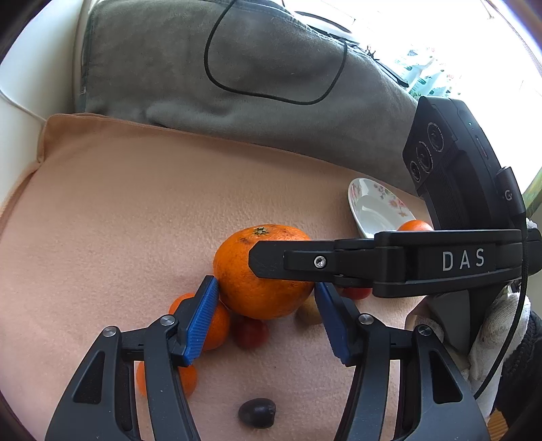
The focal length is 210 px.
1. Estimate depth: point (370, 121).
About 9.5 inches.
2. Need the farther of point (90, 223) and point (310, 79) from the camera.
Point (310, 79).
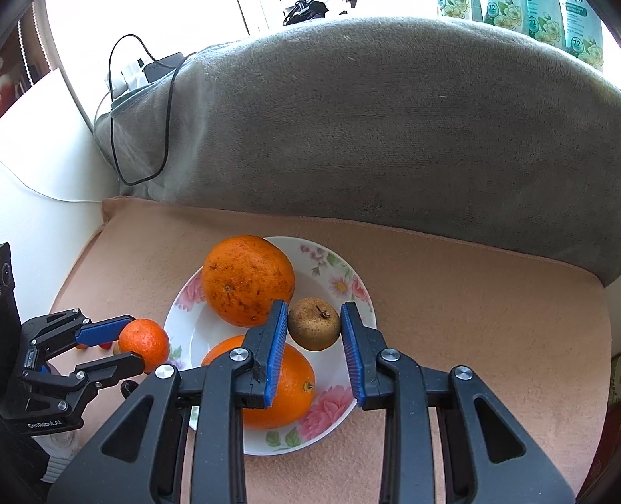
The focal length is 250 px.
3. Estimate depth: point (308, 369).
About 5.2 inches.
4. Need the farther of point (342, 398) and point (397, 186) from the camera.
Point (397, 186).
